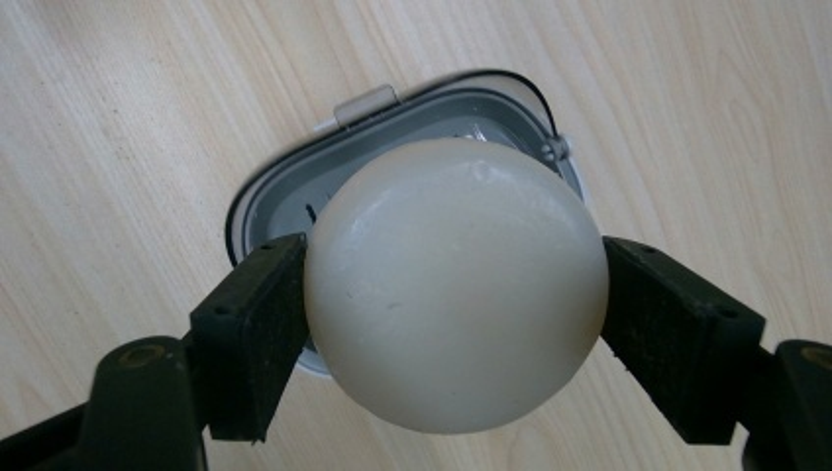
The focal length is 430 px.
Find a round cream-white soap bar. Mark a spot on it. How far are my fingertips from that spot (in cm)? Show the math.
Where the fingertips would meet: at (449, 260), depth ≈ 11.2 cm
Round cream-white soap bar: at (454, 283), depth ≈ 7.8 cm
Forward = object depth - fingertip depth = 7.8 - 11.2 = -3.4 cm
Right of the fingertips ≈ -0.2 cm
Down from the fingertips ≈ 0.2 cm
Straight-line distance = √(forward² + right² + down²) = √((-3.4)² + (-0.2)² + 0.2²) = 3.4 cm
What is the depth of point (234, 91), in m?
0.186
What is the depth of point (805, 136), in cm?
23.2
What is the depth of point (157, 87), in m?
0.182
